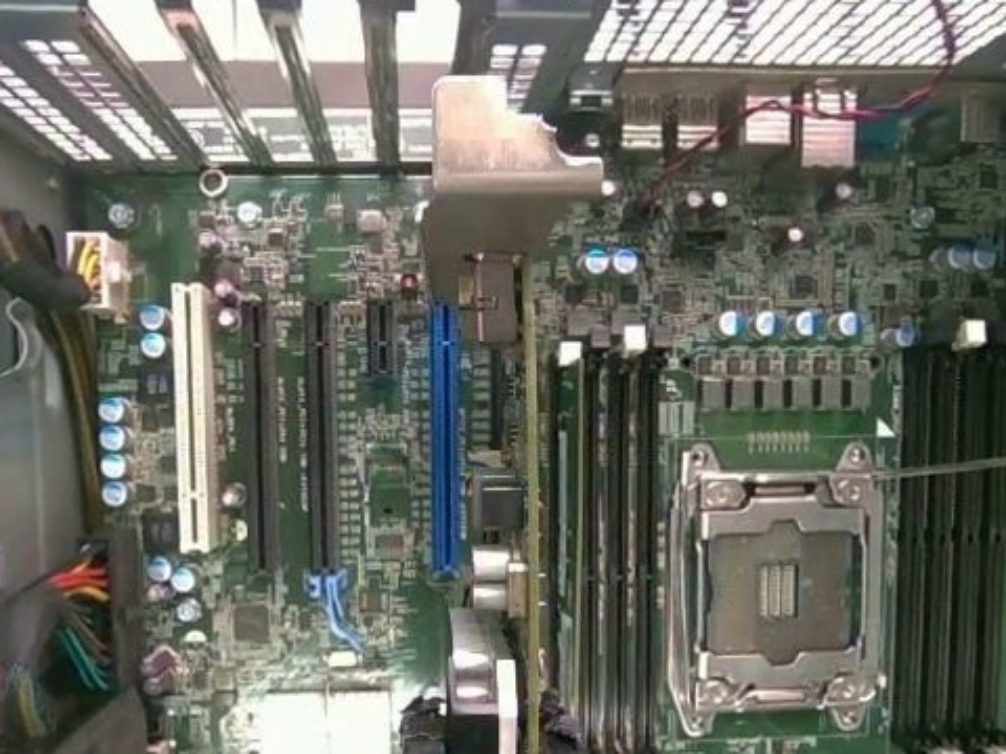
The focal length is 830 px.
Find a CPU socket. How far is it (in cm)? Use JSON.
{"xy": [772, 549], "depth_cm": 28.5}
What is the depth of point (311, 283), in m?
0.27
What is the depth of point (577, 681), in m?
0.28
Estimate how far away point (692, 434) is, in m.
0.28
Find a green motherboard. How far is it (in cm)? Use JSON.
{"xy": [780, 287], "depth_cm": 28.1}
